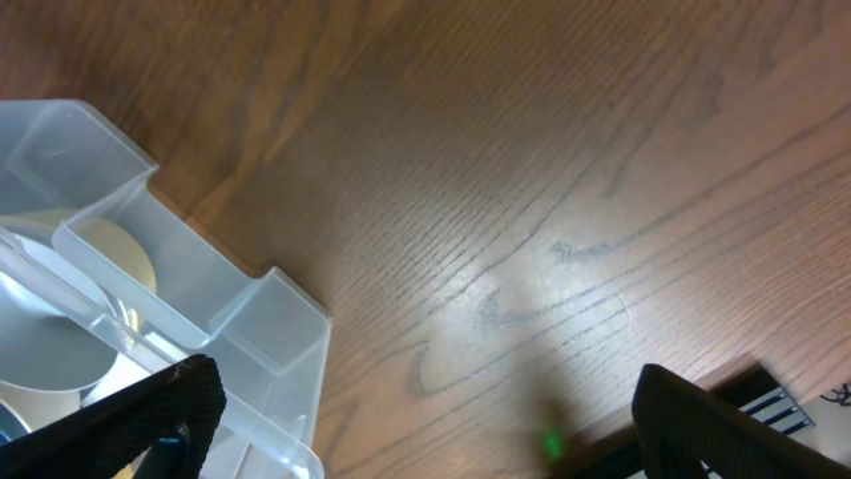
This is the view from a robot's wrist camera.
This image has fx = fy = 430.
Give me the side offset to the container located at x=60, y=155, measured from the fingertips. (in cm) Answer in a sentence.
Laterally, the container lies away from the gripper tips by 24.2 centimetres left.
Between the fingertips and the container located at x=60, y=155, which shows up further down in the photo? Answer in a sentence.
In the photo, the fingertips appear further down.
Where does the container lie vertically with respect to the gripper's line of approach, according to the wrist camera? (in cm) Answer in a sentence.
Seen from the wrist camera, the container sits off the gripper axis vertically, at 0.3 centimetres up.
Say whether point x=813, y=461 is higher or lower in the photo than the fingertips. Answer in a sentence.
Point x=813, y=461 is lower in the photo.
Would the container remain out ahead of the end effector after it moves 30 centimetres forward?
Nope.
